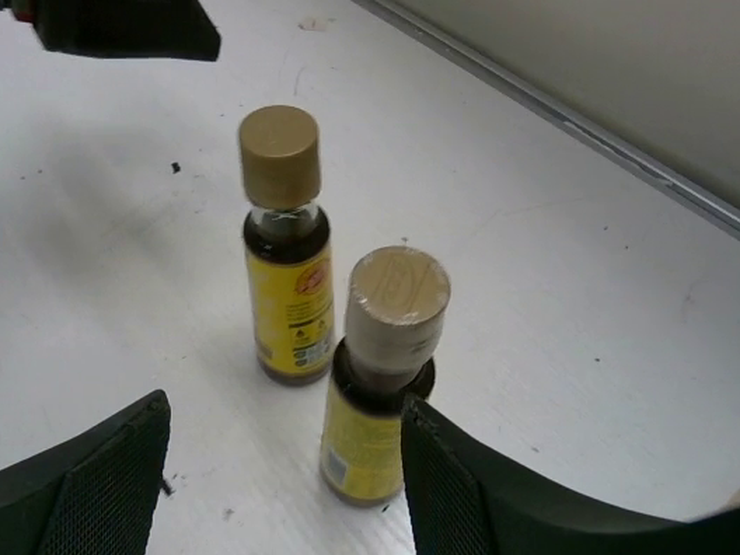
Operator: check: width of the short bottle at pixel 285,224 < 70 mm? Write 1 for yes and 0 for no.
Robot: 1
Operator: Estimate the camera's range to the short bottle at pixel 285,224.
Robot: 20.9 cm
